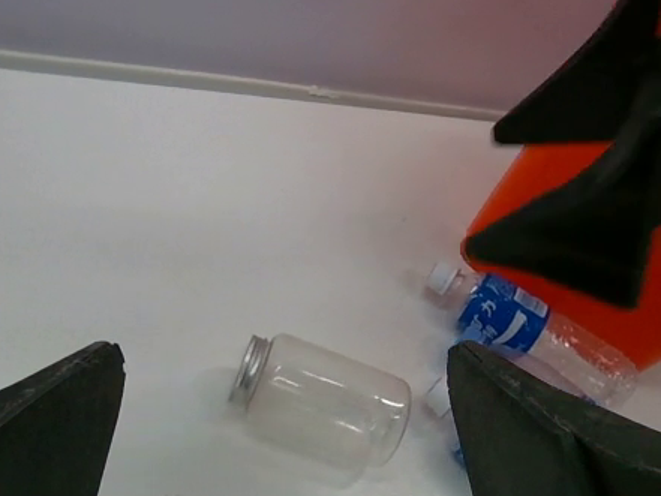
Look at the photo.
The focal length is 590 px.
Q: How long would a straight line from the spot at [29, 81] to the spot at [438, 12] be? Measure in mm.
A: 478 mm.
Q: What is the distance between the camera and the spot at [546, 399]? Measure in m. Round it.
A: 0.10 m.
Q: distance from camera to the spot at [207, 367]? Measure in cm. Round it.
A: 46 cm.
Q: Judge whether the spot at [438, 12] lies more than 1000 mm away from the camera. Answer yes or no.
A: No.
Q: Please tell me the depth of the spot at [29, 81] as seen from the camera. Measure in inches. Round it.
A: 24 in.
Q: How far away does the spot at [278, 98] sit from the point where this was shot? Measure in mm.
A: 733 mm.
